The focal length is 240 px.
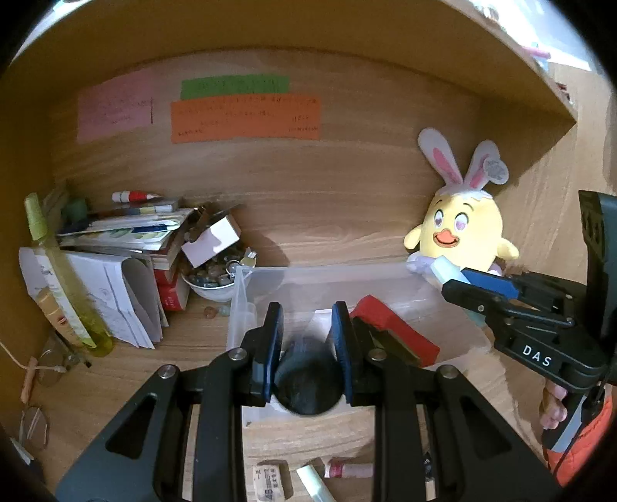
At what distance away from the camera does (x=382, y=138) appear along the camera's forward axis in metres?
0.327

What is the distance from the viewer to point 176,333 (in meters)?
0.264

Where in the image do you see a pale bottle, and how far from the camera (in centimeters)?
(447, 270), 17.1 centimeters

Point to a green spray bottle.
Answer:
(58, 278)

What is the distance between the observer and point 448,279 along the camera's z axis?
0.551ft

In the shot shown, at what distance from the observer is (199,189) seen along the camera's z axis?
1.013ft

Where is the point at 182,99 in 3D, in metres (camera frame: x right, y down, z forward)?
(-0.168, -0.200, 0.237)

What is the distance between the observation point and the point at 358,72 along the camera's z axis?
26.5 centimetres

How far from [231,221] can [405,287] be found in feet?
0.853

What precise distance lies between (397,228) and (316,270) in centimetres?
22.1

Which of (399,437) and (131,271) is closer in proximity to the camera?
(399,437)

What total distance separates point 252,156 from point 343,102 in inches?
5.99

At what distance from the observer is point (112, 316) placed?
20.3cm

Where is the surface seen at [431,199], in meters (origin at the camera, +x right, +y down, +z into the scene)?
(0.234, -0.096, 0.401)

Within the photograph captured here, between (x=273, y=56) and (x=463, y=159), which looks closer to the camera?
(x=273, y=56)

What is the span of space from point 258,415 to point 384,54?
0.449 metres

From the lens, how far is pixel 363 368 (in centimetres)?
7.4

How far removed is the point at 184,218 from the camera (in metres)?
0.243

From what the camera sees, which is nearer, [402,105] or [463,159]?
[402,105]

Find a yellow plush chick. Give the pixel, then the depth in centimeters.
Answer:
(458, 231), 30.2 centimeters

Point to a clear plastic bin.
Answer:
(328, 270)
